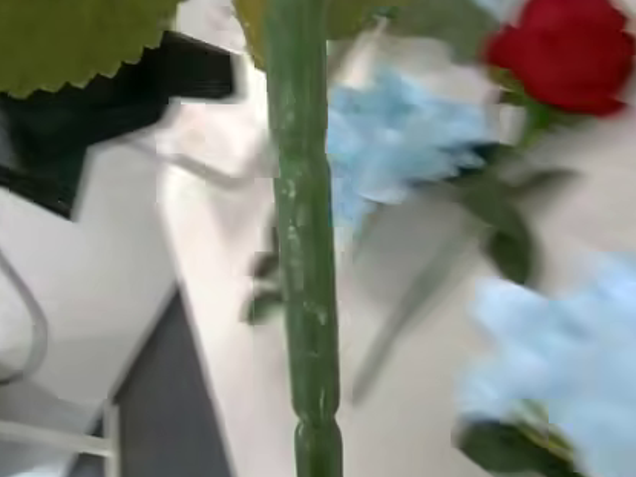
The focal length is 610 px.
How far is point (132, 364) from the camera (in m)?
3.118
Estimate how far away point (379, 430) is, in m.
0.436
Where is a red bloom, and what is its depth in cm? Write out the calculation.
Position in the image: (573, 49)
Edge pixels: (507, 25), (635, 68)
Size in pixels = √((635 - 507)² + (68 - 25)²) = 135 px
Physical size ≈ 7.5 cm
Depth = focal length · physical size / size in pixels = 610 · 7.5 / 135 = 33.9 cm
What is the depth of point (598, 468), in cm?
19.8
